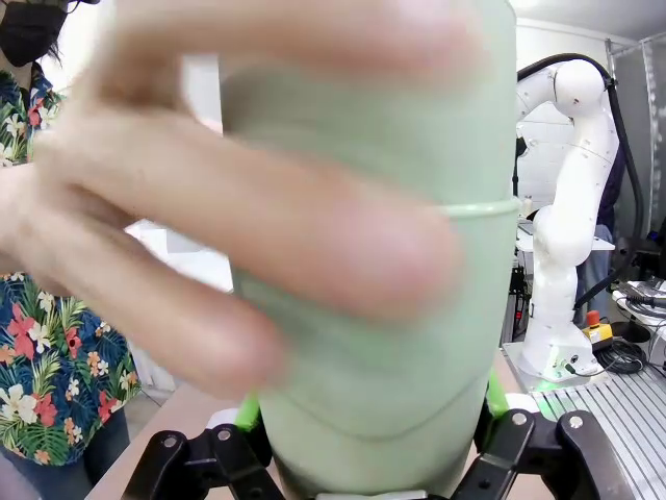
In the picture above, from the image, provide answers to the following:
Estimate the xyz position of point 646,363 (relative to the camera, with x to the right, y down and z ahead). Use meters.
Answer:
(0.845, 0.283, 0.747)

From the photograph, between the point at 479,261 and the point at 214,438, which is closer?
the point at 479,261

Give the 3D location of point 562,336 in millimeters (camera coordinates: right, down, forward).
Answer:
(543, 187, 779)

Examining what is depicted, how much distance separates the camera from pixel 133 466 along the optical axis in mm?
424

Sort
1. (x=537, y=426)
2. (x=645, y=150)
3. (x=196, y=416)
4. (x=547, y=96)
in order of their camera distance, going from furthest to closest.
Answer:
1. (x=645, y=150)
2. (x=547, y=96)
3. (x=196, y=416)
4. (x=537, y=426)

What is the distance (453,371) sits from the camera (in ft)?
0.26

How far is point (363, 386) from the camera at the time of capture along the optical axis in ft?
0.25

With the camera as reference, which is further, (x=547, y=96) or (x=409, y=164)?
(x=547, y=96)

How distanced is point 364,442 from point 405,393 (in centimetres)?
1.7

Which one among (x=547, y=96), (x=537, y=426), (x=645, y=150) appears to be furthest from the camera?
(x=645, y=150)

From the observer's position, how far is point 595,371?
29.64 inches

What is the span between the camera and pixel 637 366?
2.432ft

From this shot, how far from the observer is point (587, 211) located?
0.66m

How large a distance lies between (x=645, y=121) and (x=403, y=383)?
14.375 feet

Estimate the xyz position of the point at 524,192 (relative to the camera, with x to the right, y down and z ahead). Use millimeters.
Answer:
(1819, -640, 3285)

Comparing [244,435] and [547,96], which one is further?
[547,96]

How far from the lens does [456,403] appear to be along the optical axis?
0.277 feet

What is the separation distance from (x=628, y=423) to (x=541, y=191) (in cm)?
321.0

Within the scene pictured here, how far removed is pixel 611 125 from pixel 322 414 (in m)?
0.86

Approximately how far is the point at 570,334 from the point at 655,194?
3389mm

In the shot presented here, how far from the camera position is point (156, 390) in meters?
2.12

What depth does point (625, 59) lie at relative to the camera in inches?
113.37
